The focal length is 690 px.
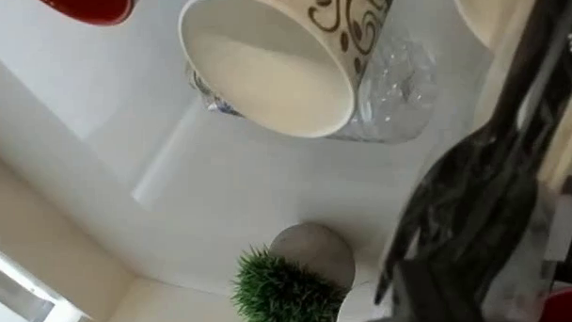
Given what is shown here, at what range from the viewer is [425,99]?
0.411 metres

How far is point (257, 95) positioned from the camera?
349mm

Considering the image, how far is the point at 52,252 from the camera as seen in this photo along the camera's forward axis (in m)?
1.000

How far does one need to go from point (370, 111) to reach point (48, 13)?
339 mm

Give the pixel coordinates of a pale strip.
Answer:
(525, 269)

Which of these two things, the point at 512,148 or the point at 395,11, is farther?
the point at 395,11

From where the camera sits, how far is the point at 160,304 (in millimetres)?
1024

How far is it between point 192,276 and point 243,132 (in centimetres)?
45.3

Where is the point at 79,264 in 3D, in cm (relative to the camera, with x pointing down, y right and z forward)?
(15.5, -30.9, 102.8)

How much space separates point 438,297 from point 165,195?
66.9 cm

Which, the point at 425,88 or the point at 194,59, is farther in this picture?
the point at 425,88

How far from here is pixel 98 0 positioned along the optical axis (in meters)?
0.358

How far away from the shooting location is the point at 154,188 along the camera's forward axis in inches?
31.04

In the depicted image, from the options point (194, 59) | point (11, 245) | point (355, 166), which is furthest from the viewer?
point (11, 245)

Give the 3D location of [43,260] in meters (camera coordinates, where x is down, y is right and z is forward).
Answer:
(0.144, -0.349, 0.992)

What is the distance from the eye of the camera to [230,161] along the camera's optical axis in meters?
0.652

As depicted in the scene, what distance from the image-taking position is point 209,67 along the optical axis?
342 millimetres

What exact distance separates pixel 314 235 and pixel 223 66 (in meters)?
0.317
